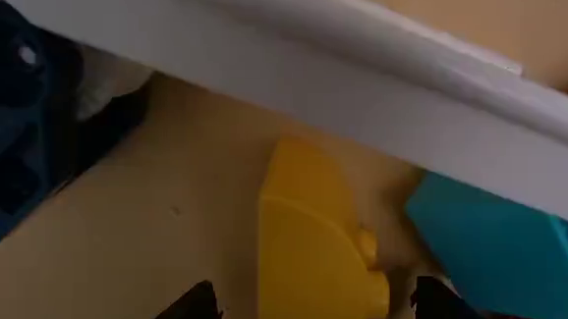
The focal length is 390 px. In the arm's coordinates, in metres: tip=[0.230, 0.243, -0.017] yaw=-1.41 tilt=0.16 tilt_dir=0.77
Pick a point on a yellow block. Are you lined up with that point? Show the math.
Yellow block: pixel (303, 285)
Going straight down, the gripper lands at: (317, 299)
Error right in the image ≈ -0.001 m
Error up in the image ≈ 0.020 m
Image right, in the arm's axes = (cos(yaw), sin(yaw)) = (cos(-1.41), sin(-1.41)) = (0.160, -0.987)
Image up, in the arm's axes = (-sin(yaw), cos(yaw)) = (0.987, 0.160)
Move = error right × image right + error up × image up = -0.001 × (0.160, -0.987) + 0.020 × (0.987, 0.160) = (0.020, 0.004) m
New position = tip + move = (0.230, 0.243) + (0.020, 0.004) = (0.250, 0.247) m
Distance to move = √(0.020² + 0.004²) = 0.02040 m
Lined up (within 0.02 m)? 0.02040 ≥ 0.02, so no
